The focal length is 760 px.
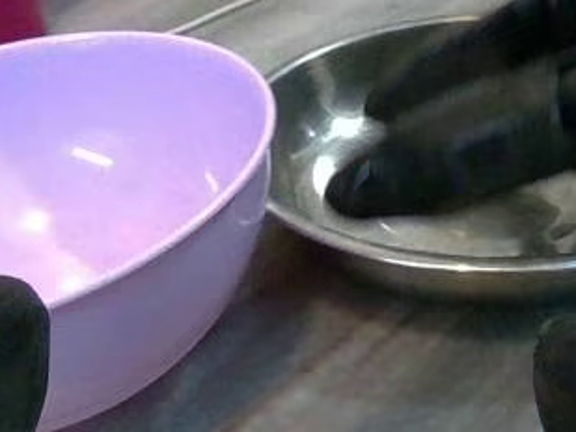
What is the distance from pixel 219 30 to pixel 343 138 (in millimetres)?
161

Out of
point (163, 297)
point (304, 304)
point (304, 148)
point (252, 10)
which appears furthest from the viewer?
point (252, 10)

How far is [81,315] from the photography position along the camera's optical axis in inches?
5.10

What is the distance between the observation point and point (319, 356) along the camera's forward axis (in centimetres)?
19.2

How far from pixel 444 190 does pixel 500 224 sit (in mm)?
37

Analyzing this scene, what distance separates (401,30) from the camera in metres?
0.284

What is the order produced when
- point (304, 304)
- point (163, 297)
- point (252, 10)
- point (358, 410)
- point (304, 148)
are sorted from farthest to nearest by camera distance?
point (252, 10)
point (304, 148)
point (304, 304)
point (358, 410)
point (163, 297)

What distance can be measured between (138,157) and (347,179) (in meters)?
0.064

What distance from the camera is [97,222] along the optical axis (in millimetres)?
233

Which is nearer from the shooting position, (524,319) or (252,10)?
(524,319)

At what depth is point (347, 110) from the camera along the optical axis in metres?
0.271

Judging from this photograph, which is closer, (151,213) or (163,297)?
(163,297)

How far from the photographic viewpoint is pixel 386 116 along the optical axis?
0.828 feet

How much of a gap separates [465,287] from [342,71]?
0.116m

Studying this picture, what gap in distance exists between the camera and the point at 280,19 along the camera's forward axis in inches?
15.65

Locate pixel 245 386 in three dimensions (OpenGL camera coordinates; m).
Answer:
(-0.011, -0.043, -0.186)

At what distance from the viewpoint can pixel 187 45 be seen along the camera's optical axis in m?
0.216

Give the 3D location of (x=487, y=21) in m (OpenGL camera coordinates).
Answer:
(0.060, 0.058, -0.238)

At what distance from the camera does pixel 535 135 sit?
0.606 feet

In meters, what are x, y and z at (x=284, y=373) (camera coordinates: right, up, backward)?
(-0.001, -0.040, -0.188)

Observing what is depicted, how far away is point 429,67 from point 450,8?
150mm

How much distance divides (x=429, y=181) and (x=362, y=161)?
22 mm

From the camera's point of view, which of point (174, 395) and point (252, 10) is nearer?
point (174, 395)
